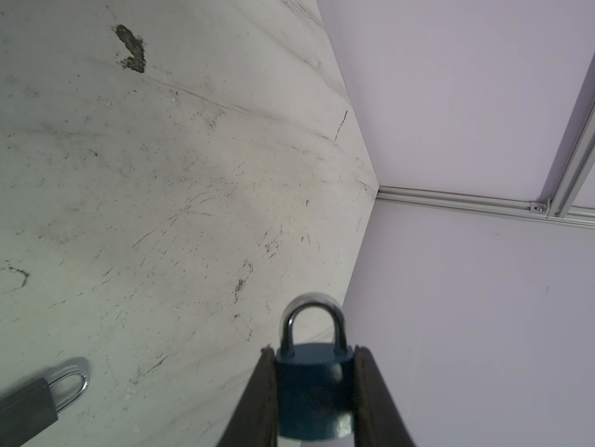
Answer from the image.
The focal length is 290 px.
<question>Can you tell how far the blue padlock at [314, 368] is from the camera, in millimeters?</question>
<answer>I'd say 80 millimetres.</answer>
<question>the blue padlock at [314, 368] how wide
Measure in millimeters.</question>
<answer>21 millimetres wide.</answer>
